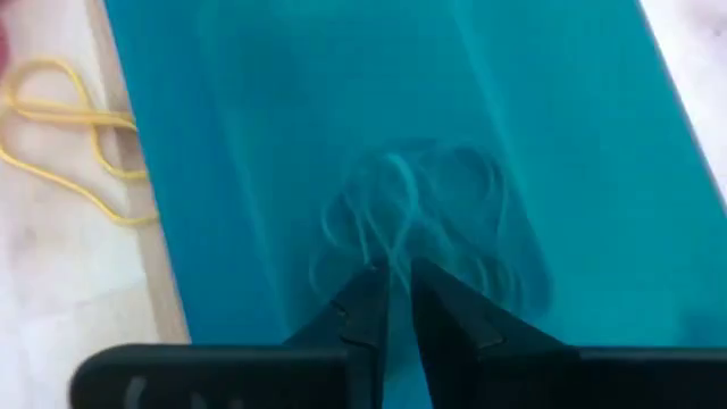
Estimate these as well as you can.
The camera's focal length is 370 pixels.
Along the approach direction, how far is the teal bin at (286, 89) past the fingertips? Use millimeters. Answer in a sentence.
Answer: I'd say 72 mm.
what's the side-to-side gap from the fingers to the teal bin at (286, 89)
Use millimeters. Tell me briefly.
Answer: Something like 45 mm left.
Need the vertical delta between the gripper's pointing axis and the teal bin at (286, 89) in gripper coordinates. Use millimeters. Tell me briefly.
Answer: 47 mm up in the tool frame.
